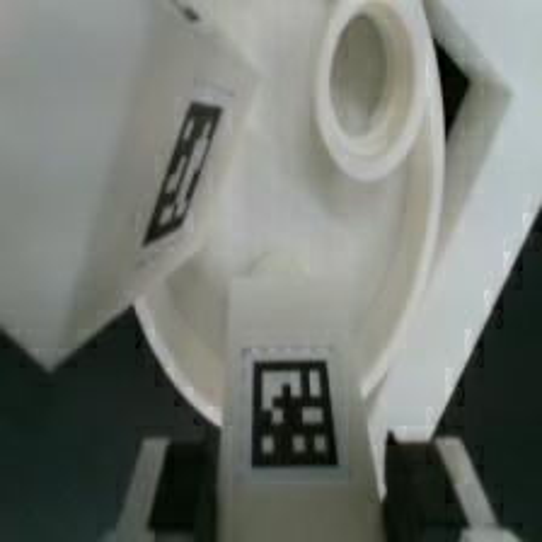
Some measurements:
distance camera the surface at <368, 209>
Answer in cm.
13.9 cm

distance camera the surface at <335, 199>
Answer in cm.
14.0 cm

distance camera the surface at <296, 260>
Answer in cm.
14.2 cm

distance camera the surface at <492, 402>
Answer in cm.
16.4 cm

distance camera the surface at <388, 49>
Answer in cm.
12.7 cm

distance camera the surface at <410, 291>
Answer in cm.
12.3 cm

